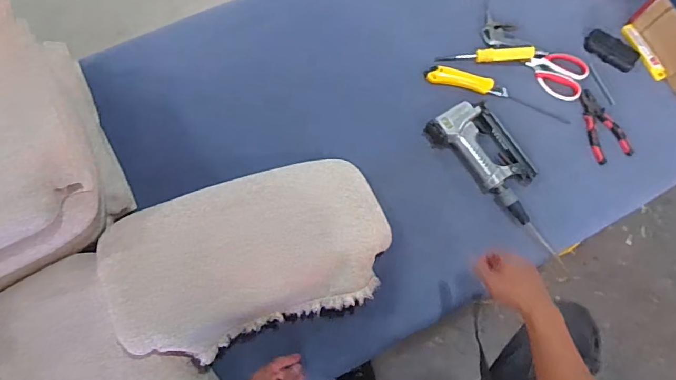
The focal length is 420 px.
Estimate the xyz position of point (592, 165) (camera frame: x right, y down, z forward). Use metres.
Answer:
(0.495, -0.048, 0.820)

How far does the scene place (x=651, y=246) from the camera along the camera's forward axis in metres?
1.52

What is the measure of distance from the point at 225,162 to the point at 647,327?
5.176 feet

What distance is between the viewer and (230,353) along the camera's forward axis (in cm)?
80.9

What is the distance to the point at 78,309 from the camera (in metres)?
0.60

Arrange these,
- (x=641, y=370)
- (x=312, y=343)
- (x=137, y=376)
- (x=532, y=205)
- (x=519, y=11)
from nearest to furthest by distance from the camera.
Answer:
(x=137, y=376), (x=312, y=343), (x=532, y=205), (x=519, y=11), (x=641, y=370)

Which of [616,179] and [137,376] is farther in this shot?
[616,179]

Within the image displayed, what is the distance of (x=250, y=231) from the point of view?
26.46 inches

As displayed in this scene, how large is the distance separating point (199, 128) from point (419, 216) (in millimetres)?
455

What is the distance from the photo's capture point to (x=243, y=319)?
65.0 cm

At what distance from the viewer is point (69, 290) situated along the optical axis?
0.61 meters

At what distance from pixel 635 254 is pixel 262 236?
149.6 cm

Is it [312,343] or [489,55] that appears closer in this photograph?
[312,343]

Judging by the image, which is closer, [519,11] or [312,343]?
[312,343]

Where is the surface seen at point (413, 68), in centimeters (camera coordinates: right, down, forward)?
(15.5, -25.2, 86.9)

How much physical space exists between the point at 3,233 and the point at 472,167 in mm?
737

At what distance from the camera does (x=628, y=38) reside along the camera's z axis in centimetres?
89.8

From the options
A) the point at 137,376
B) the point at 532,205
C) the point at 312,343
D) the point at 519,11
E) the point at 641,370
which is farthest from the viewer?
the point at 641,370

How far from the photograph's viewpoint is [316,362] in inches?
28.09

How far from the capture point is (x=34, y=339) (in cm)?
59.6

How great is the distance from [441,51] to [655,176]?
1.598 ft

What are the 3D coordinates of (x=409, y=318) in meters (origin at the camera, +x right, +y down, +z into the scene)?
(0.128, 0.229, 0.748)

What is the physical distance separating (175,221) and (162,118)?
0.27 meters
